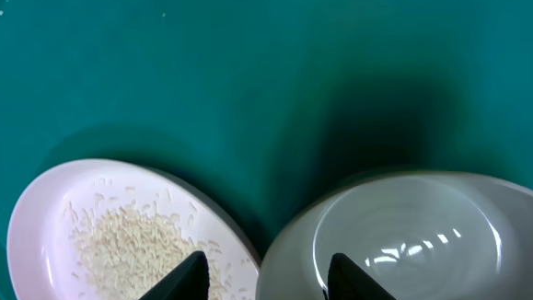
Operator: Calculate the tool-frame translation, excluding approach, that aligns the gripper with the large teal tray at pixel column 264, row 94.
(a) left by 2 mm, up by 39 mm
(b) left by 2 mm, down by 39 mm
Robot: (a) left by 2 mm, up by 39 mm
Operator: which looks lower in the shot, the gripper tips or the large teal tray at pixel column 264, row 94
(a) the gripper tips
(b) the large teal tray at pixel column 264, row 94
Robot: (a) the gripper tips
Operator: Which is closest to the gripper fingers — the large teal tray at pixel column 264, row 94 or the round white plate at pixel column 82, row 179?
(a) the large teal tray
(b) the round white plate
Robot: (a) the large teal tray
